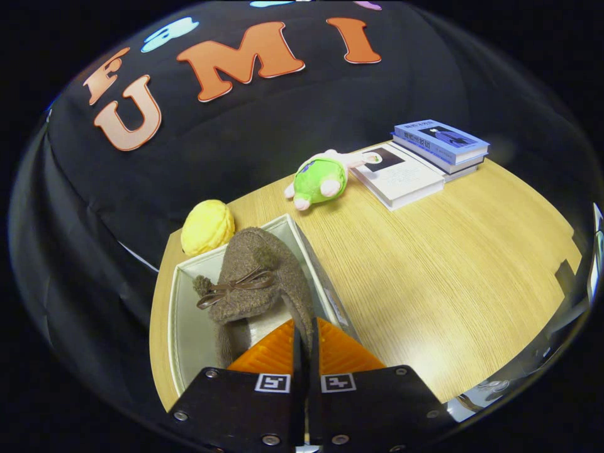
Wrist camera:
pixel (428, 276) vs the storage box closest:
storage box
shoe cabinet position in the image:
Not in view
